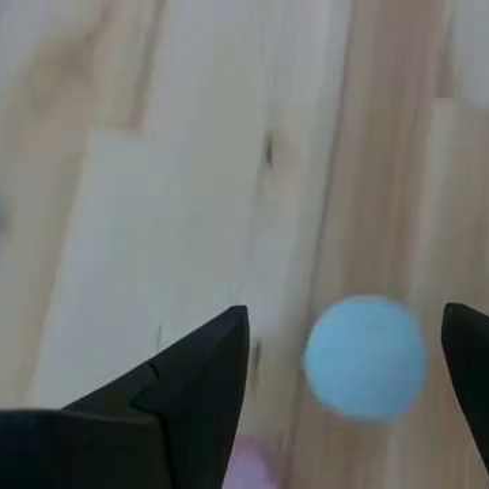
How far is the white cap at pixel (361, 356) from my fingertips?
1.6cm.
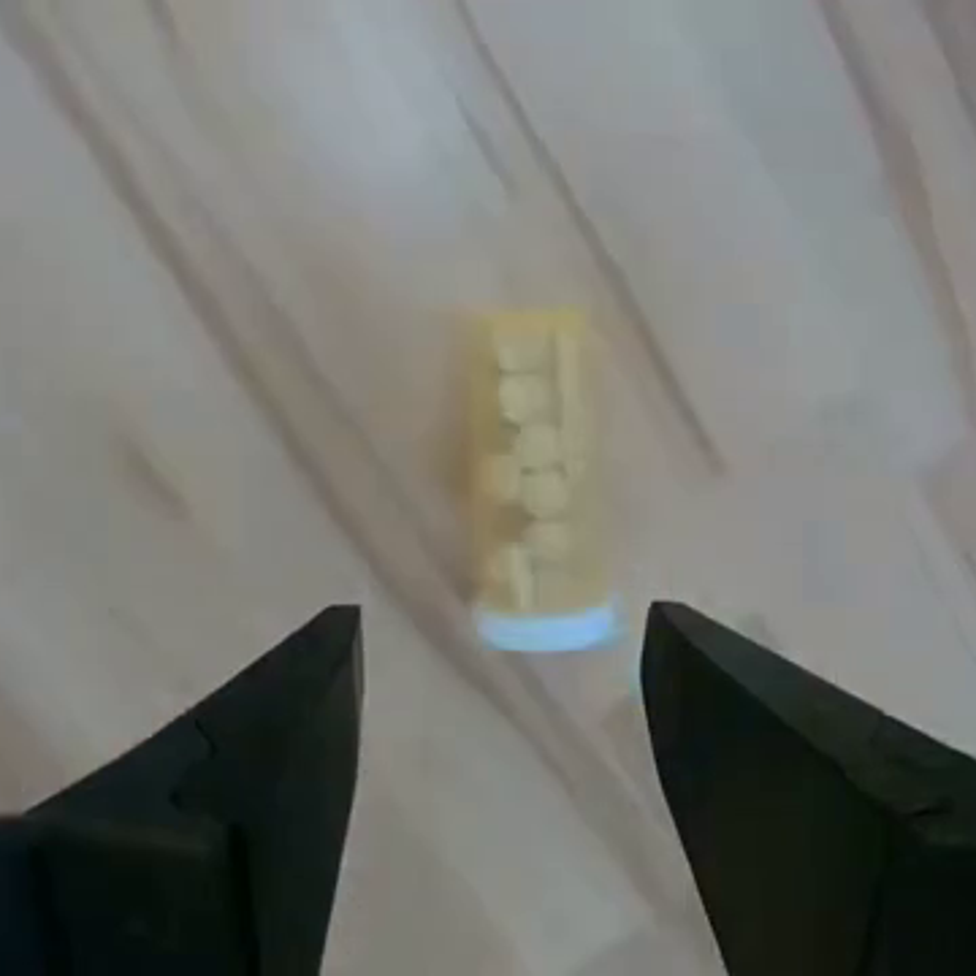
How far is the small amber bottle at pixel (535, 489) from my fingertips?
7.3cm.
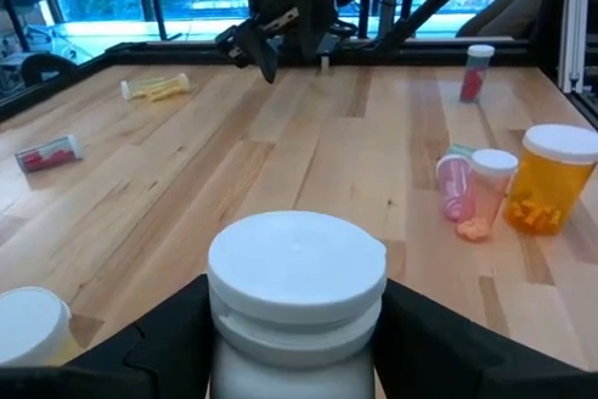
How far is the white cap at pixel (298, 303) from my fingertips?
3.7cm.
